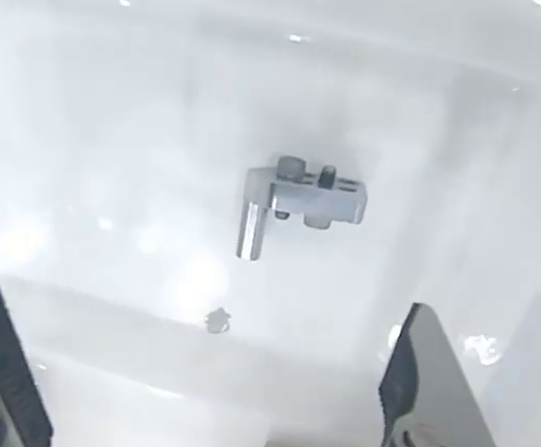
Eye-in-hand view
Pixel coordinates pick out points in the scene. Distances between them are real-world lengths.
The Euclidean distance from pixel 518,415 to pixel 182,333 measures 0.144 m.
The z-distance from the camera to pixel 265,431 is 0.224 m.
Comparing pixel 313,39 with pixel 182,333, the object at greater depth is pixel 182,333.
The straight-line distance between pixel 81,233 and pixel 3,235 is 0.039 m.
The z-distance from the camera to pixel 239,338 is 0.217 m.
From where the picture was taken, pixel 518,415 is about 0.218 m away.
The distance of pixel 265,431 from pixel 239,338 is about 0.047 m.
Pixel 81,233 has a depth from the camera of 0.208 m.
